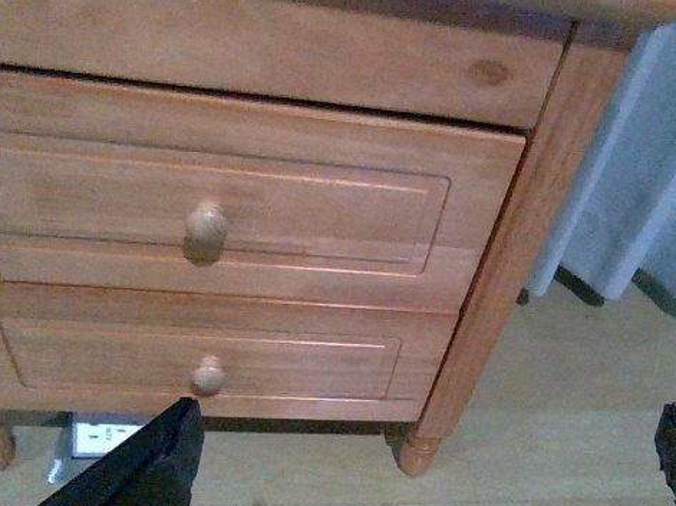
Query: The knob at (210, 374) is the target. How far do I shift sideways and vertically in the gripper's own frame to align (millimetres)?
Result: 142 millimetres left and 210 millimetres down
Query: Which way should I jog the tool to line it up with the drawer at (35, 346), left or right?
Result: left
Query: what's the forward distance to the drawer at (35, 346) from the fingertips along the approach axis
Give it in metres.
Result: 0.274 metres
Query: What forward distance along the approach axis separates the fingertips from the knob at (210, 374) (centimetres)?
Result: 29.2 centimetres
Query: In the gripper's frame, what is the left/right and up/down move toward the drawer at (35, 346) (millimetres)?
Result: 263 millimetres left and 170 millimetres down
